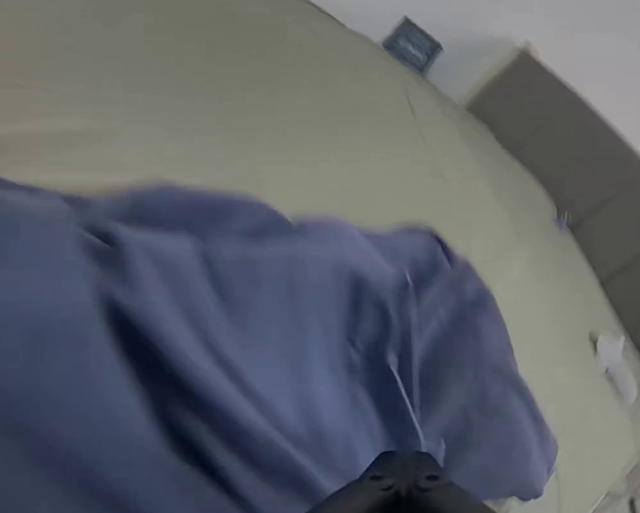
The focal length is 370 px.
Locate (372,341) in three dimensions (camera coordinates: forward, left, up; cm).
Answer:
(16.7, -2.4, -4.0)

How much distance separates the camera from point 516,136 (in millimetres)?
932

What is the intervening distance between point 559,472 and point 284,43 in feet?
1.969

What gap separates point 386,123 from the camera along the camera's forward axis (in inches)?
18.70

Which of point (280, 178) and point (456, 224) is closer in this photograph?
point (280, 178)

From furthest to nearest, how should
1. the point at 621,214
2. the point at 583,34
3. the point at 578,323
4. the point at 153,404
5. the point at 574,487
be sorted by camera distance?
the point at 583,34
the point at 621,214
the point at 578,323
the point at 574,487
the point at 153,404

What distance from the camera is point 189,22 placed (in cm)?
34.8

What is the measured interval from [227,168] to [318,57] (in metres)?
0.358

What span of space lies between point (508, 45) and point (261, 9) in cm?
97.7

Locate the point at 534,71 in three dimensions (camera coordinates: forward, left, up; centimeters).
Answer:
(93.6, -63.6, 62.0)

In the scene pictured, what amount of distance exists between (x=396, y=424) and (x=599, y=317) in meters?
0.617

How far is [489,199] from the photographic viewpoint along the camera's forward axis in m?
0.536

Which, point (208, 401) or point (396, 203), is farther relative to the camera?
point (396, 203)

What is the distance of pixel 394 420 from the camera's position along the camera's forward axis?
15.4 cm

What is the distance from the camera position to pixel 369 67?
2.073ft

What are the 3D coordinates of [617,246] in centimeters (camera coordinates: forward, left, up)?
(61.9, -64.8, 4.3)

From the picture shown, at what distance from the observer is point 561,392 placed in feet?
1.037

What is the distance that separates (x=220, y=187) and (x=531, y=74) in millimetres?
1145

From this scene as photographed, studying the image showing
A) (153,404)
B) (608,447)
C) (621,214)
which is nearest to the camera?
(153,404)

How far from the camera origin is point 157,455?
0.359 ft

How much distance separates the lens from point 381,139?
423 mm

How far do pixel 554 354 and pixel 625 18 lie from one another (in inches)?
59.20
